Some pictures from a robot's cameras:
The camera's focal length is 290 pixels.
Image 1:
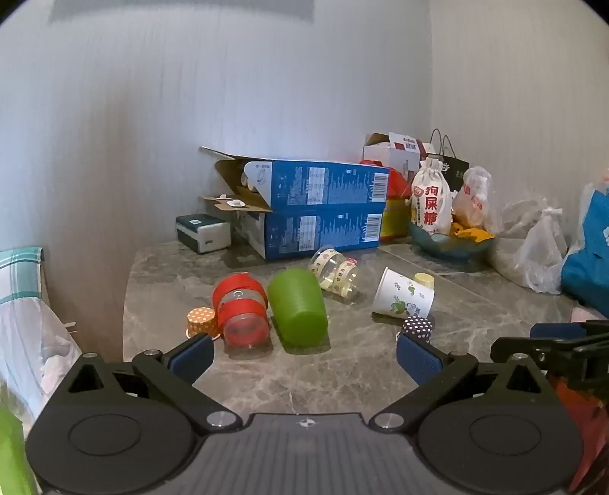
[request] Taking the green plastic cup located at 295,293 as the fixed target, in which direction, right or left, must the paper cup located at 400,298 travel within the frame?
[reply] left
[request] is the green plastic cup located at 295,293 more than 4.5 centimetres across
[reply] yes
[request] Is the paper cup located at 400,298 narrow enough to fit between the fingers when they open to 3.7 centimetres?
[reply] no
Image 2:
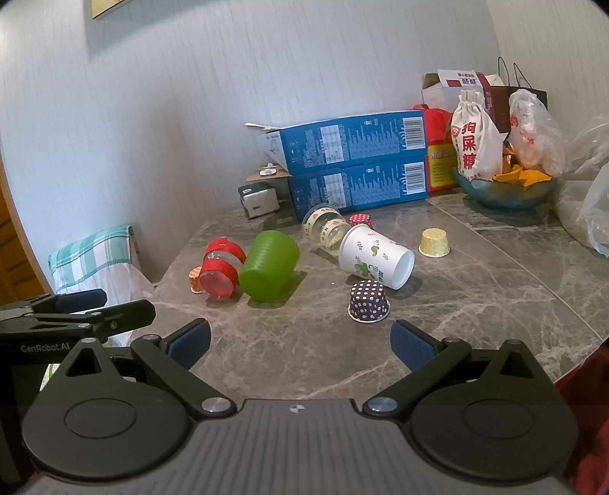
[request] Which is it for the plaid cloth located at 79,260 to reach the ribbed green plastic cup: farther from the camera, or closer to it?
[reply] closer
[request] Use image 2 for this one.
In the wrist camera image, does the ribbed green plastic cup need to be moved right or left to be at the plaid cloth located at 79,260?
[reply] left
